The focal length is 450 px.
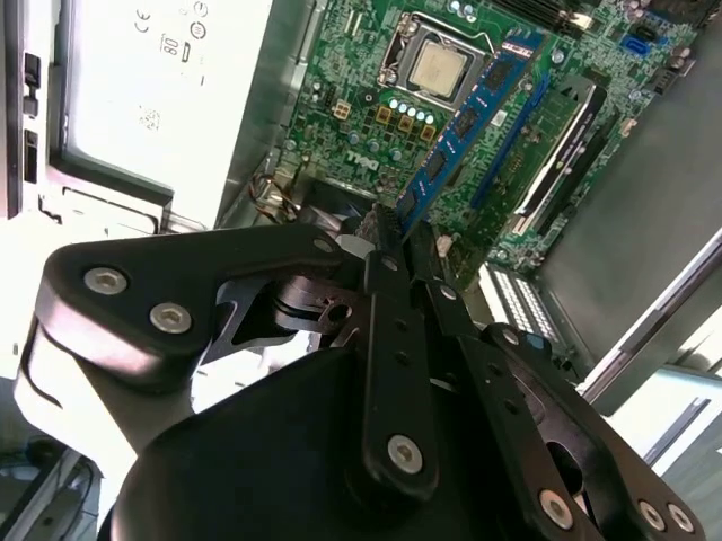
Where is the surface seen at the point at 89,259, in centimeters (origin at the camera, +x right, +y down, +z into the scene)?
(-4.8, -0.1, 7.8)

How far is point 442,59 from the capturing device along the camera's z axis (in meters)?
0.312

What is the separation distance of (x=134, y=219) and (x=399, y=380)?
0.186m

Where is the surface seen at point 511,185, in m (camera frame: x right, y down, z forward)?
(0.106, -0.057, 0.310)

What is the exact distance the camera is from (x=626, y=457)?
92 millimetres

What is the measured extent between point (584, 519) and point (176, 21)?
0.701 feet

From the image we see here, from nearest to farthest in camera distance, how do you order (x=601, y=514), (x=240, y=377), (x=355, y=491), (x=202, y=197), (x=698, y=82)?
(x=355, y=491), (x=601, y=514), (x=202, y=197), (x=698, y=82), (x=240, y=377)

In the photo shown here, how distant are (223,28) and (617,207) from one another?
290 millimetres

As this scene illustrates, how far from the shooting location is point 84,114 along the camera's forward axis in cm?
20.5

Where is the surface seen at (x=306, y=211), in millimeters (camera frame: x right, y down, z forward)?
(-35, -36, 291)

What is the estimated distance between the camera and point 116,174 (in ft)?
0.719

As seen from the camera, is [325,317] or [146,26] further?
[146,26]

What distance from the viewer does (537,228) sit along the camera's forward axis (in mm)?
380

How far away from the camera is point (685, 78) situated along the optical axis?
0.301 m

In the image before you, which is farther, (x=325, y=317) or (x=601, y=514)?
(x=325, y=317)

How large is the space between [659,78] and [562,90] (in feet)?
0.266

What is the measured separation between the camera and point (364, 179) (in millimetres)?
365

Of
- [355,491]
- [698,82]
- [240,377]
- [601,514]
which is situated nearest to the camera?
[355,491]

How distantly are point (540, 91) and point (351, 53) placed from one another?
137 millimetres

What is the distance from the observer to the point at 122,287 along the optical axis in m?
0.076

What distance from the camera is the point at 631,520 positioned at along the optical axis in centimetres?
7.8

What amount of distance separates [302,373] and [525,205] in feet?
0.836
